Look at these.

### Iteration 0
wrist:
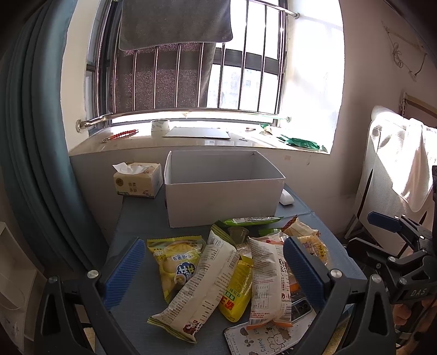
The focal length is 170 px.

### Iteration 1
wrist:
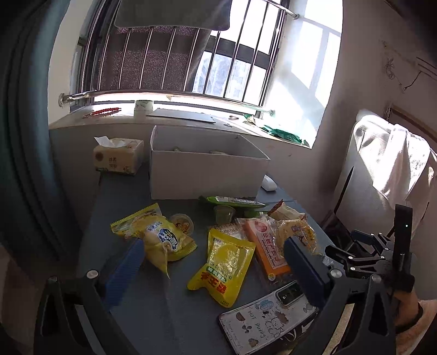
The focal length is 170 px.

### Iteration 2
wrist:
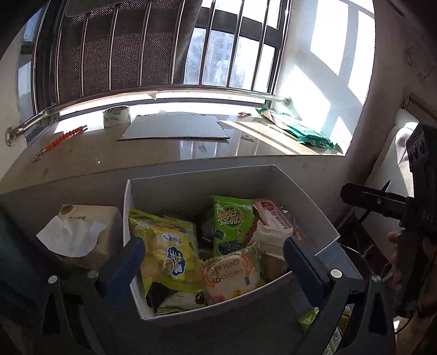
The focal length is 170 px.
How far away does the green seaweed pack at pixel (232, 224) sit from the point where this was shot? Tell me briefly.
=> Roughly 270 millimetres.
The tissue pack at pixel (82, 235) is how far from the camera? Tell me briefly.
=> Maybe 186 millimetres.
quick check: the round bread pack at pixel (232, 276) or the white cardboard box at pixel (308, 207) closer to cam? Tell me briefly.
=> The round bread pack, I think.
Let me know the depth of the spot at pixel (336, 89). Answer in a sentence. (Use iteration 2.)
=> I'd estimate 482 millimetres.
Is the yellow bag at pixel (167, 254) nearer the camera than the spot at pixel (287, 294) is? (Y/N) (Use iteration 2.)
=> Y
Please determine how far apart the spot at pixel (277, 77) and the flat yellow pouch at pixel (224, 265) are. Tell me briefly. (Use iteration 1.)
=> Roughly 1211 millimetres in a straight line.
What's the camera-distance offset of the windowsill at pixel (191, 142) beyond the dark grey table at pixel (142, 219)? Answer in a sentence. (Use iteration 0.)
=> The windowsill at pixel (191, 142) sits 200 millimetres further back.
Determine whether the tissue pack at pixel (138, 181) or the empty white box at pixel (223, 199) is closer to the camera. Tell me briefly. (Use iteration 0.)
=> Should be the empty white box.
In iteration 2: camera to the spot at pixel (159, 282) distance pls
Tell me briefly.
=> Looks like 176 millimetres.
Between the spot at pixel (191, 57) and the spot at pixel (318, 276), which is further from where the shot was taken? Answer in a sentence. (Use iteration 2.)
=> I think the spot at pixel (191, 57).
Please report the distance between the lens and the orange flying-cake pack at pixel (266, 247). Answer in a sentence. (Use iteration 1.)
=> Its depth is about 284 millimetres.
